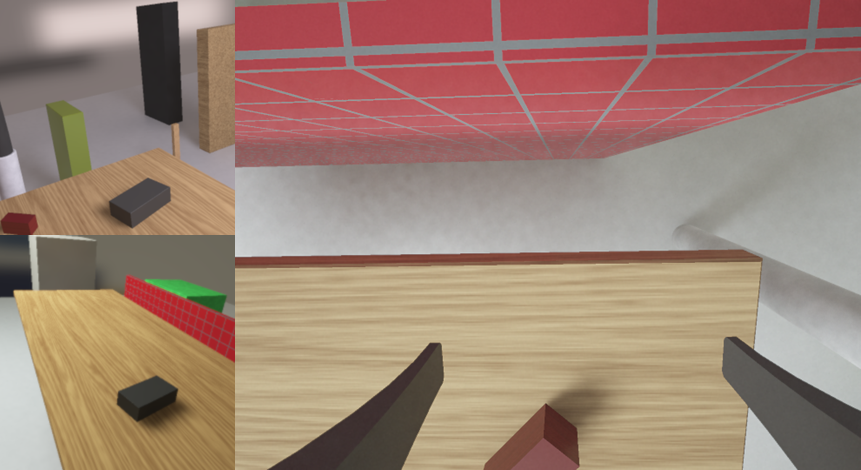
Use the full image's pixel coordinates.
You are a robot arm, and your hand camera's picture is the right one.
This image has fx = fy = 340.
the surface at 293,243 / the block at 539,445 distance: 134cm
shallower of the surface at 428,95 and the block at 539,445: the surface at 428,95
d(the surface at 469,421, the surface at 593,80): 25cm
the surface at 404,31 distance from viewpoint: 12cm
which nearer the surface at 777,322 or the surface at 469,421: the surface at 469,421
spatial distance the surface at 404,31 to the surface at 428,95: 5cm
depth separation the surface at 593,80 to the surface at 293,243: 106cm
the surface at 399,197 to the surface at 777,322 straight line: 138cm
